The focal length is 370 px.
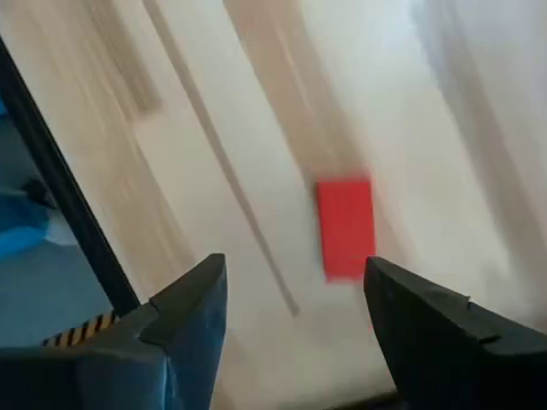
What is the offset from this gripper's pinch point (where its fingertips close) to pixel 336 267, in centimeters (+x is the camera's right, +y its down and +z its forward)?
(3.1, 1.9, 11.9)

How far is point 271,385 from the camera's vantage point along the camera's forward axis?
25.7 cm

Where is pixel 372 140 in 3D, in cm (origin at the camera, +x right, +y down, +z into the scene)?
(5.7, -3.7, 21.3)

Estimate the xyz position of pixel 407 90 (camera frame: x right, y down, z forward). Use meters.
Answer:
(0.074, -0.063, 0.205)

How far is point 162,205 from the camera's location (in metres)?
0.244

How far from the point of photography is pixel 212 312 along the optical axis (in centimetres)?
8.8

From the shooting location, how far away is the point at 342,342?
0.792 feet

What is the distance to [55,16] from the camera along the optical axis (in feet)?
0.756

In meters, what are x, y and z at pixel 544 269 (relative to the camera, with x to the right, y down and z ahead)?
(0.155, 0.037, 0.211)

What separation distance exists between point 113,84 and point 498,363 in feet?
0.809

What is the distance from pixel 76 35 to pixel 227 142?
0.394ft

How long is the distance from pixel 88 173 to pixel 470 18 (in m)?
0.249

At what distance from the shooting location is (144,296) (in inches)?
10.28

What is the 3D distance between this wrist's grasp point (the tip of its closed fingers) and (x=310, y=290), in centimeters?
13.5

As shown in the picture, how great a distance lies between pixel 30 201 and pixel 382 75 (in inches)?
46.28

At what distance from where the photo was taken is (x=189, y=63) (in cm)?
22.2

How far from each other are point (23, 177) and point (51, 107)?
1115 millimetres

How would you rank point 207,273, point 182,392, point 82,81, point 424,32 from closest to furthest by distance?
point 182,392 → point 207,273 → point 424,32 → point 82,81

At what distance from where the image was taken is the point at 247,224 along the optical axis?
23.7 centimetres

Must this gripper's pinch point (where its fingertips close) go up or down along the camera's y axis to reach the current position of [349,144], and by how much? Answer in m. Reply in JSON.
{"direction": "up", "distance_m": 0.055}

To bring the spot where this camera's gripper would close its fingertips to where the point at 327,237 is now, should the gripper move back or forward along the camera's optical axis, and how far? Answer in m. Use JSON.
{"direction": "forward", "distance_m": 0.116}

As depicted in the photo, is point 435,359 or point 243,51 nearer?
point 435,359

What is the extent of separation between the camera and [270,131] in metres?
0.222

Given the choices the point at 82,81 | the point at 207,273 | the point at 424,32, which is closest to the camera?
the point at 207,273

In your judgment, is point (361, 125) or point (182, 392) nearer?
point (182, 392)

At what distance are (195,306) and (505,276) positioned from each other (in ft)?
0.682

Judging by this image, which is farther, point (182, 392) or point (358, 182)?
point (358, 182)
